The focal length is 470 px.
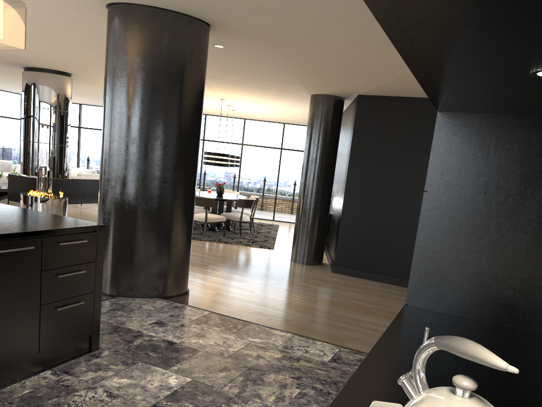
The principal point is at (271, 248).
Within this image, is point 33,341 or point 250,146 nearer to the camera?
point 33,341

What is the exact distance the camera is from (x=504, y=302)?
6.10 feet

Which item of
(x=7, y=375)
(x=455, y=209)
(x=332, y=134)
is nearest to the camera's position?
(x=455, y=209)

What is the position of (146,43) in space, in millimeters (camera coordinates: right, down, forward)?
(-1042, -1721, 3924)

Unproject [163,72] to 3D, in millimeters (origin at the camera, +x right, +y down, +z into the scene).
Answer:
(-923, -1502, 4004)

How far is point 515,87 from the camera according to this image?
1299mm

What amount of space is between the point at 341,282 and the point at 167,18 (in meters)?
4.22

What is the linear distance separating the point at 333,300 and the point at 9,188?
7.89 m

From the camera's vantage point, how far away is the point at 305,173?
25.0 feet

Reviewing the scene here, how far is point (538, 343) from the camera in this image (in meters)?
1.71

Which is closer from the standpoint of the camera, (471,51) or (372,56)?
(471,51)

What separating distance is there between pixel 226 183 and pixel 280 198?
5.23 ft

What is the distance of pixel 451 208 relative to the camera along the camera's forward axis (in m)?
1.90

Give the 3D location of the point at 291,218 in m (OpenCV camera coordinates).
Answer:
(0.60, -0.86, 13.35)

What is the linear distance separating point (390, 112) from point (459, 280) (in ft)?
17.7

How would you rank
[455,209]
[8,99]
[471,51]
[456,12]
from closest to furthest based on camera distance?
[456,12]
[471,51]
[455,209]
[8,99]

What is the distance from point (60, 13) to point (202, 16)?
148cm

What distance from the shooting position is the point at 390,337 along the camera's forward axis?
159 centimetres

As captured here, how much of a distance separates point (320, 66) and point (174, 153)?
2.24 m

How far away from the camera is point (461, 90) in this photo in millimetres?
1425

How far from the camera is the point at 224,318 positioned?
4037mm

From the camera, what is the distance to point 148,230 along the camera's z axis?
4.23 metres
